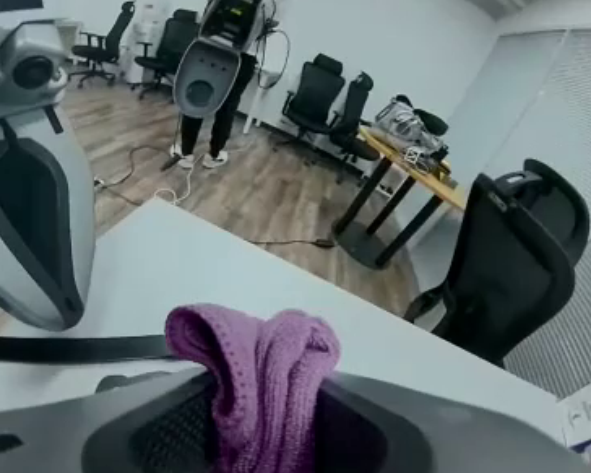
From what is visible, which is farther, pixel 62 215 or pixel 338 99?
pixel 338 99

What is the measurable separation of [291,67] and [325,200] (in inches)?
72.86

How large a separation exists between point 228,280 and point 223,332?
124 millimetres

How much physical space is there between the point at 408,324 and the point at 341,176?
113.77 inches

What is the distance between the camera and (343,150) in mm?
3078

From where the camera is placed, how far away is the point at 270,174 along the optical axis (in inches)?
87.98

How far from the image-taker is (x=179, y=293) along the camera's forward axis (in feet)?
0.58

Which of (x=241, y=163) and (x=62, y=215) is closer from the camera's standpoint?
(x=62, y=215)

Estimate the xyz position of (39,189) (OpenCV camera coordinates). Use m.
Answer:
(-0.128, -0.027, 0.084)

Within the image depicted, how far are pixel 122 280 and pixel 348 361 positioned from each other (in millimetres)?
203

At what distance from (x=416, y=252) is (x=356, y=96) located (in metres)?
1.83

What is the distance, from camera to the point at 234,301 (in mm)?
197

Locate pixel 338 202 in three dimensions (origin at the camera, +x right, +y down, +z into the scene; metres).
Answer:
(0.425, -0.336, 2.420)

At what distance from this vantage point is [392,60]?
252.0 centimetres

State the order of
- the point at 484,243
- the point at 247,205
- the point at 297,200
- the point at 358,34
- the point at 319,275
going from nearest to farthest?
the point at 484,243 < the point at 319,275 < the point at 247,205 < the point at 297,200 < the point at 358,34

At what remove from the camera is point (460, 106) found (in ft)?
8.12

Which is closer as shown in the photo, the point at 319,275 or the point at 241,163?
the point at 319,275

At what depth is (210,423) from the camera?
0.249 ft

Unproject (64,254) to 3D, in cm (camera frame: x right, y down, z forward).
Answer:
(-11.0, 0.7, 8.7)

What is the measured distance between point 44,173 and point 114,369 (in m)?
0.12

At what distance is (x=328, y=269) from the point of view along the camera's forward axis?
161.3 cm

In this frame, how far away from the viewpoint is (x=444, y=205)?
7.161ft

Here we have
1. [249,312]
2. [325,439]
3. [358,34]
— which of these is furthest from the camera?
[358,34]
